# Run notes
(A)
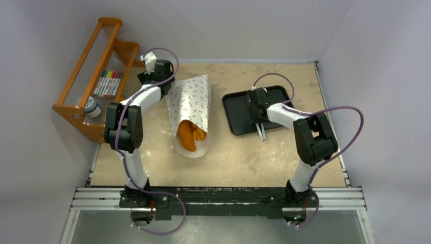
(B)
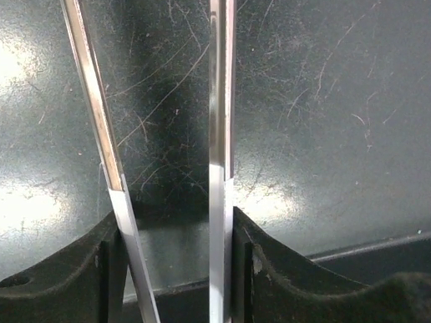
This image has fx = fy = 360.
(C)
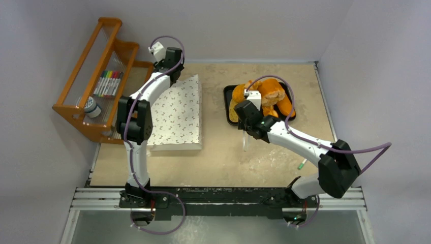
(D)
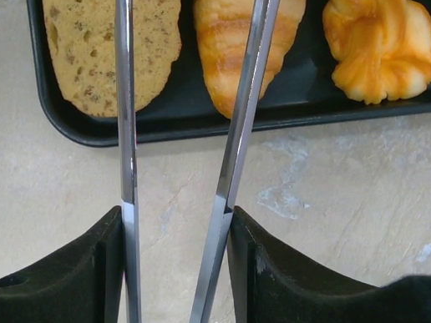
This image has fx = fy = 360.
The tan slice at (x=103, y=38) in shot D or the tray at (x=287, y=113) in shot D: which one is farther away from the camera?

the tray

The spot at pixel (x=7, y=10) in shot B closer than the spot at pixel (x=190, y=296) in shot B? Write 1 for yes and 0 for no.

1

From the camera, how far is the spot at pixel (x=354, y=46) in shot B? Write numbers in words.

fourteen centimetres

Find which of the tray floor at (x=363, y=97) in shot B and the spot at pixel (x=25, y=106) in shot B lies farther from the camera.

the tray floor at (x=363, y=97) in shot B

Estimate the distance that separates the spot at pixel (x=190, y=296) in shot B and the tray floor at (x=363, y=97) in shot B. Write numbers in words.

eleven centimetres

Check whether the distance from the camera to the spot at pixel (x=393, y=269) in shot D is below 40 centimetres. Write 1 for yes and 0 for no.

1

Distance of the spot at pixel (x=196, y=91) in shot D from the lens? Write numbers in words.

twenty-four centimetres

